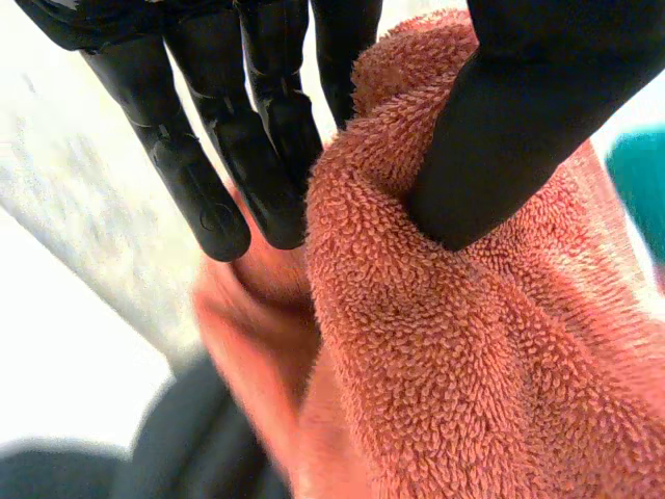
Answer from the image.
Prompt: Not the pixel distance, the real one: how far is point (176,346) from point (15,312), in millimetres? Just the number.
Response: 195

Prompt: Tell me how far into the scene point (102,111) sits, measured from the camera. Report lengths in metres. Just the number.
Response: 0.478

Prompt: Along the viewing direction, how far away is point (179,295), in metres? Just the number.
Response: 0.524

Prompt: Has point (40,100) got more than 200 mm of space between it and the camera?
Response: Yep.

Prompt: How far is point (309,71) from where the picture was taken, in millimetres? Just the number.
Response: 512

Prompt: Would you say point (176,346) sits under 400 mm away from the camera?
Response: Nope.

